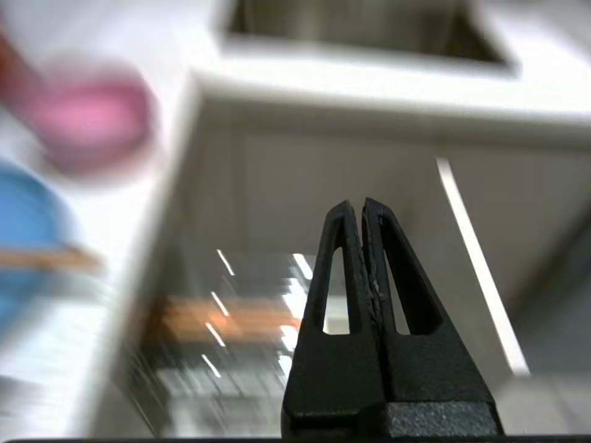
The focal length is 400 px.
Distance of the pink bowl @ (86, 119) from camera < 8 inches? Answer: No.
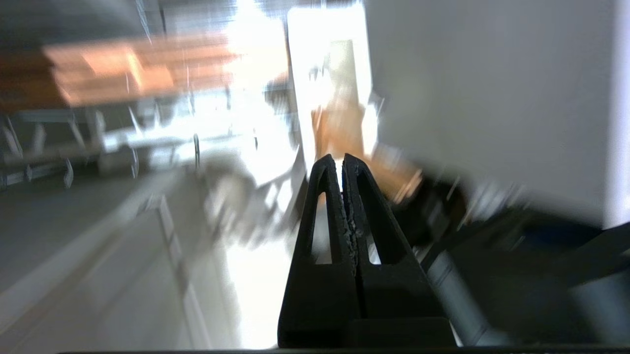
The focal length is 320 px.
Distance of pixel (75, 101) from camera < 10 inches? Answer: No.
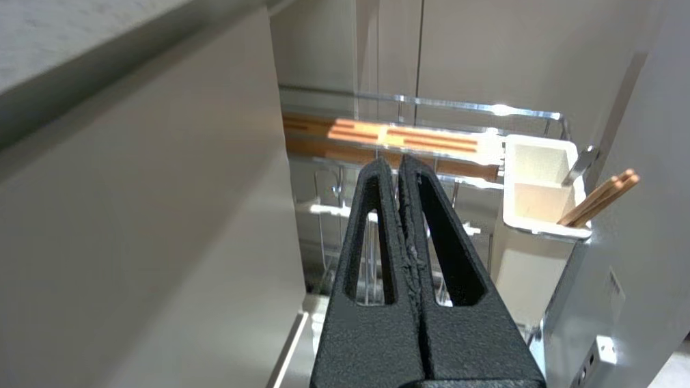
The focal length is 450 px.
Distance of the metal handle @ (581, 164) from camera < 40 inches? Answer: Yes.
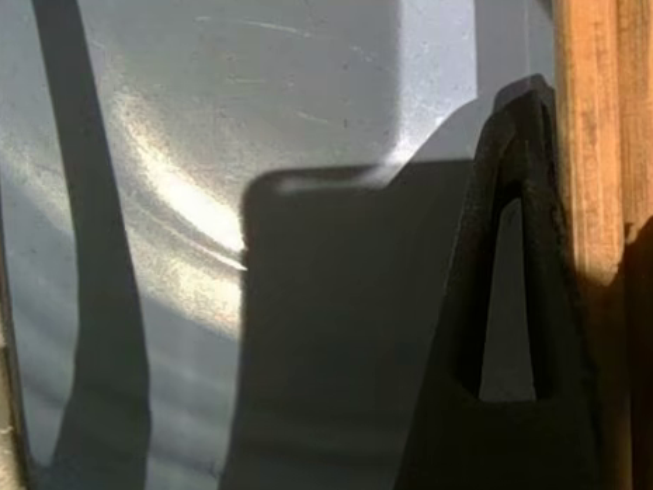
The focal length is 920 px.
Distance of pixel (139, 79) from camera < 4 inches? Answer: No.
